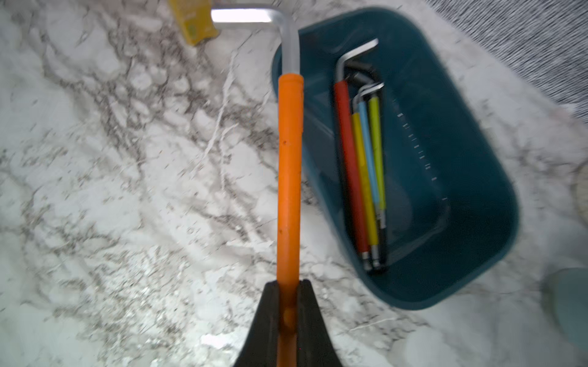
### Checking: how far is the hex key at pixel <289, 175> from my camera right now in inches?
3.3 inches.

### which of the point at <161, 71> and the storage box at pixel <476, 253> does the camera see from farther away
The point at <161, 71> is more distant.

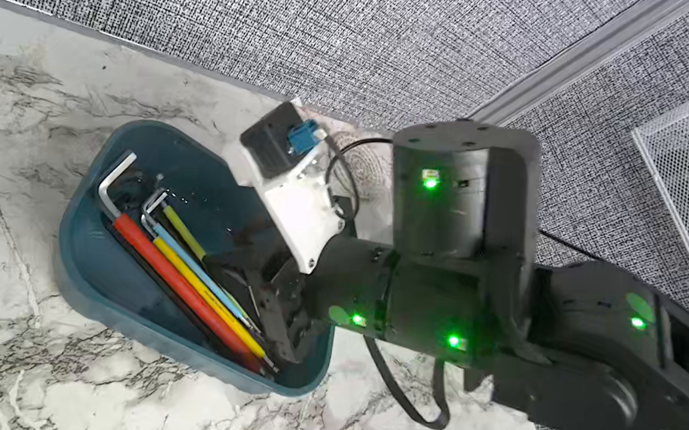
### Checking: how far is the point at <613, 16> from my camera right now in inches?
29.2 inches.

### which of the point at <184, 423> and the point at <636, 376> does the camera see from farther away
The point at <184, 423> is more distant.

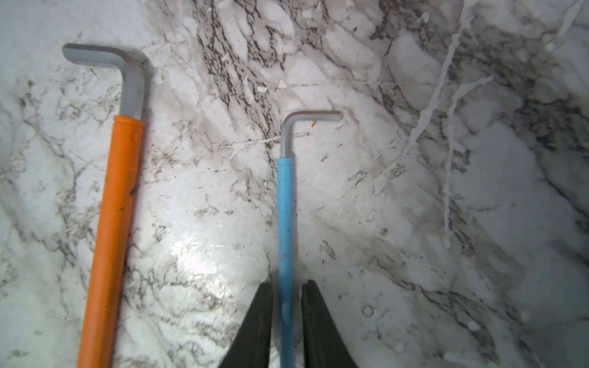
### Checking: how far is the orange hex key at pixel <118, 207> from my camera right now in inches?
3.7 inches.

